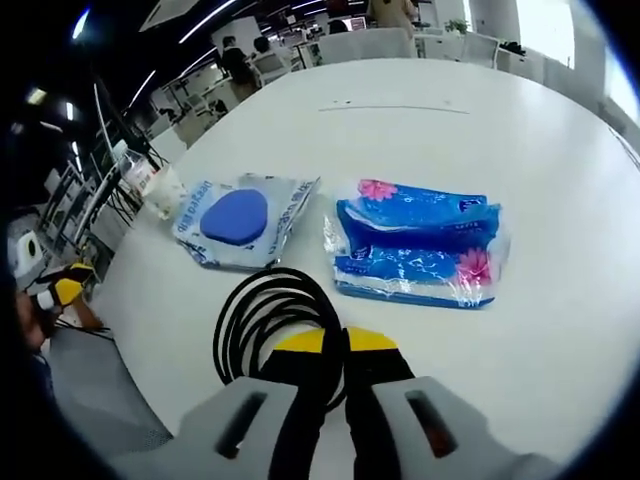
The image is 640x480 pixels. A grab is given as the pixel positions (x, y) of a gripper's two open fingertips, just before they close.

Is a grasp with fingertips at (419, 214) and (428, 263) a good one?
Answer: Yes

